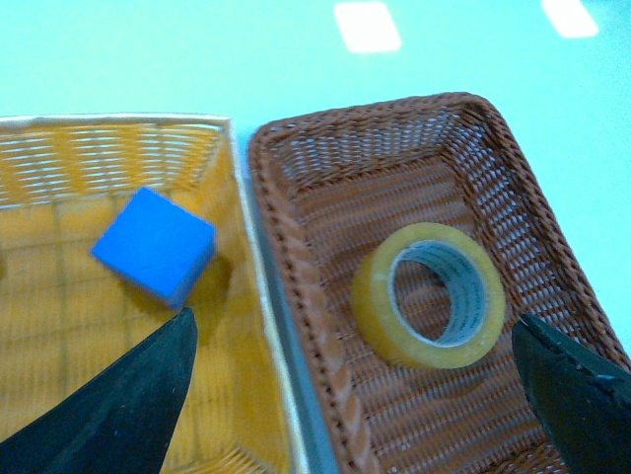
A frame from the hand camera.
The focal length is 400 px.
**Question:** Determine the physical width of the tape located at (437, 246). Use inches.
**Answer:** Best guess: 4.6 inches.

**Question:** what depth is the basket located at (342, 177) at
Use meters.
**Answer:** The camera is 0.369 meters from the basket located at (342, 177).

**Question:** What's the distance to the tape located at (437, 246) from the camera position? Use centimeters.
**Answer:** About 31.2 centimeters.

